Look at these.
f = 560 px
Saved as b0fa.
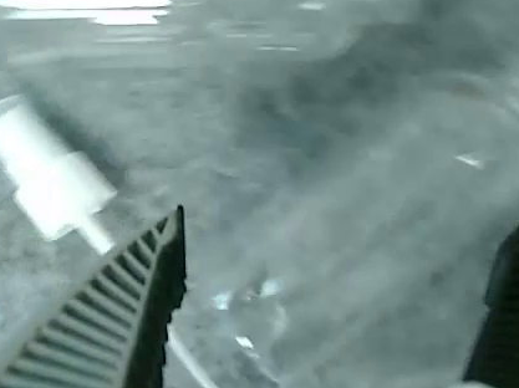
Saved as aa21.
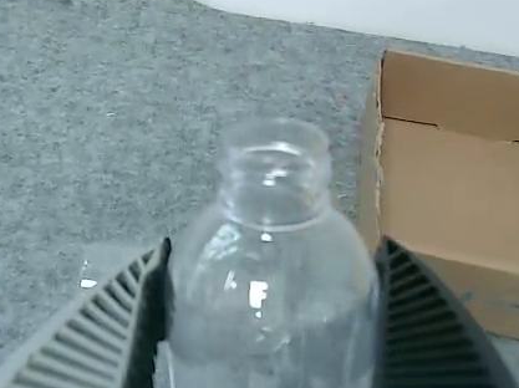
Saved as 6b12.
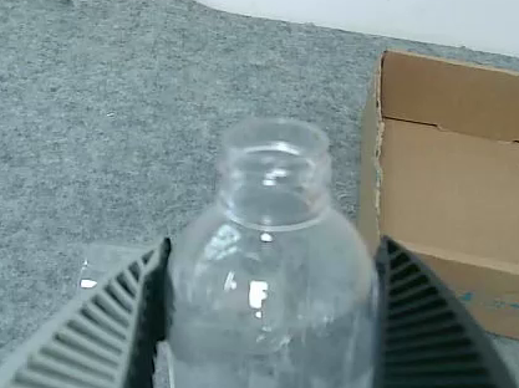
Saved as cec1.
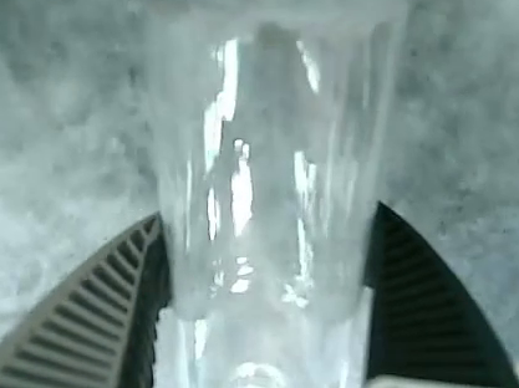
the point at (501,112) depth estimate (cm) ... 15.4
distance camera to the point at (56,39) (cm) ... 12.8
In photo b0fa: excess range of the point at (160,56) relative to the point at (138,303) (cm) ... 7.2
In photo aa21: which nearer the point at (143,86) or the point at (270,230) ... point at (270,230)
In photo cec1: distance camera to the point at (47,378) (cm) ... 9.4
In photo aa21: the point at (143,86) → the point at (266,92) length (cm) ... 9.1
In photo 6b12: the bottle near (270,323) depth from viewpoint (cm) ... 10.5
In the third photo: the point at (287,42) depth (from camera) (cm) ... 46.9
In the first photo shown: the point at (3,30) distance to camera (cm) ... 17.7
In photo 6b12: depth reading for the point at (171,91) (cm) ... 40.7
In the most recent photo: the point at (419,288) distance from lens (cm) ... 11.7
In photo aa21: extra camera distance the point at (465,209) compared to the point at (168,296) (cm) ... 25.6
